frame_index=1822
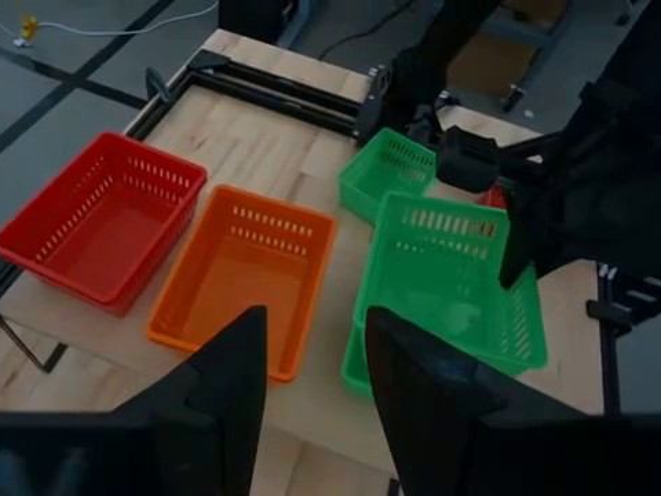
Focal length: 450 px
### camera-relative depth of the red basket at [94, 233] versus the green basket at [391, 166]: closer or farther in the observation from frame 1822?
closer

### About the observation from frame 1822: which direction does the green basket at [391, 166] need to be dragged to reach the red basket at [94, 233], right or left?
left

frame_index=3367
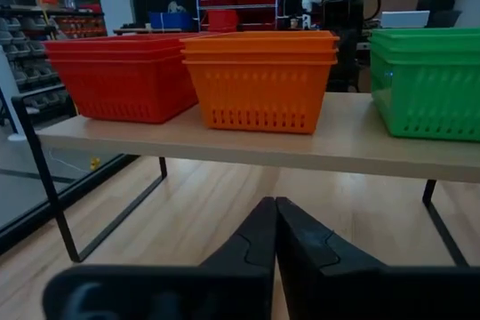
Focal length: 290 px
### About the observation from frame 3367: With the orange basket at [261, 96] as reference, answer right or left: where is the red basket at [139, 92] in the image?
left

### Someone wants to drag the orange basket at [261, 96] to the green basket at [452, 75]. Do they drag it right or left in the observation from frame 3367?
right

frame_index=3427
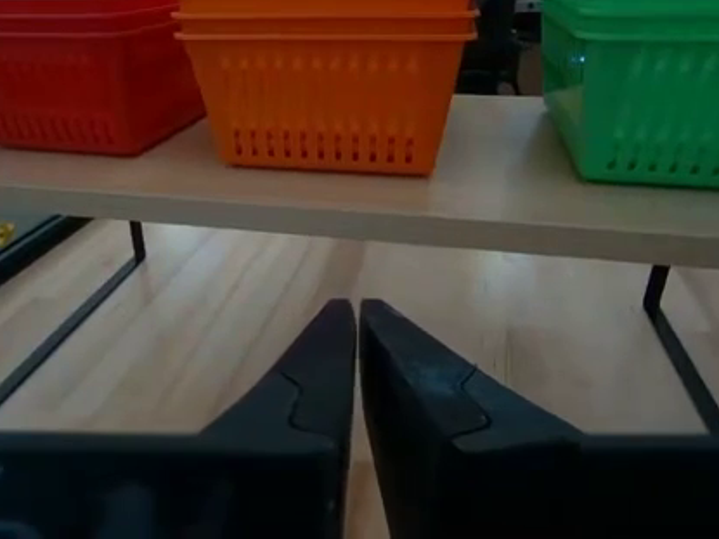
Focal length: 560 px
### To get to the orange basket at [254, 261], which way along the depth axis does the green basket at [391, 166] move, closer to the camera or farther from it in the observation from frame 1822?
closer

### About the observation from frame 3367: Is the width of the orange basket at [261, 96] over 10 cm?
no

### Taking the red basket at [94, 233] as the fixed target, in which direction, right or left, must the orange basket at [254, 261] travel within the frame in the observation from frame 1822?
left

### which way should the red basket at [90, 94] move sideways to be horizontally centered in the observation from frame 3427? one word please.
right

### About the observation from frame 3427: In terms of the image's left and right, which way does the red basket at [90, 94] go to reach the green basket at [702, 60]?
right

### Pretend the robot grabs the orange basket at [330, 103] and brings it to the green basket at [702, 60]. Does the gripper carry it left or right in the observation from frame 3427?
right

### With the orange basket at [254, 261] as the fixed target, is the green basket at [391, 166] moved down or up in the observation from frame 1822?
down

